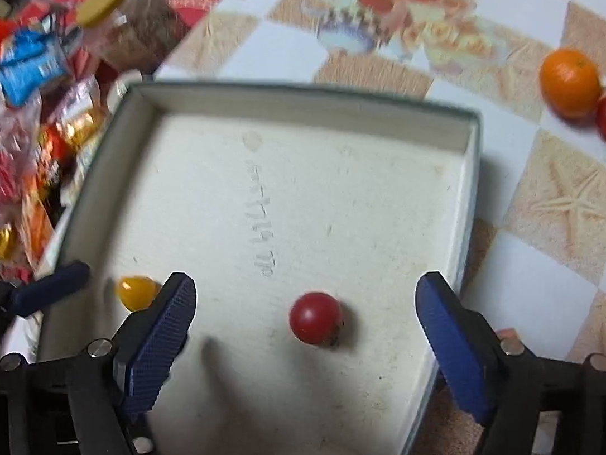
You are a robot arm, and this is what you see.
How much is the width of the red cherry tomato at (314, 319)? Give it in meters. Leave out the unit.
0.022

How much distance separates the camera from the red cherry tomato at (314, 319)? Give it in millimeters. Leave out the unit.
134

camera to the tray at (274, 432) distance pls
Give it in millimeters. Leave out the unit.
136

